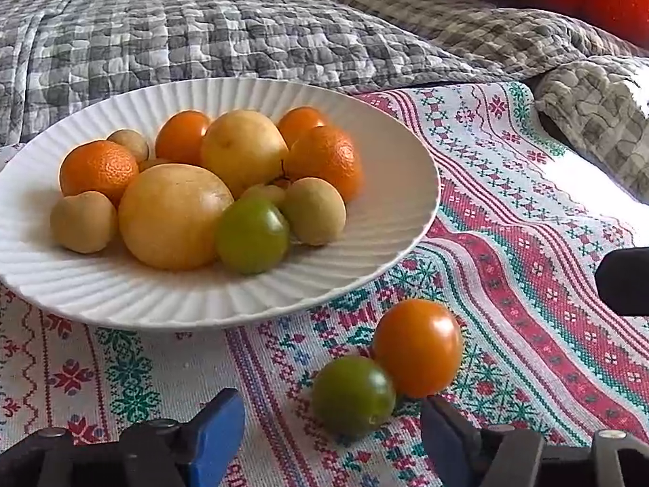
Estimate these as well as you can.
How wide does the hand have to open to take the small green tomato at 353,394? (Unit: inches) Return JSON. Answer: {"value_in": 1.1}
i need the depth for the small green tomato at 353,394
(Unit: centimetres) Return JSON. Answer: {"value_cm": 15.9}
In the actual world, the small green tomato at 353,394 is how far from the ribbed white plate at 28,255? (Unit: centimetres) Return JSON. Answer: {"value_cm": 13.6}
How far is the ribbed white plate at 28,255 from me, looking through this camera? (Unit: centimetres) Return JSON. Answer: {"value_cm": 17.5}
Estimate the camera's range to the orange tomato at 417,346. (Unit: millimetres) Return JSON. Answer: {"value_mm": 171}
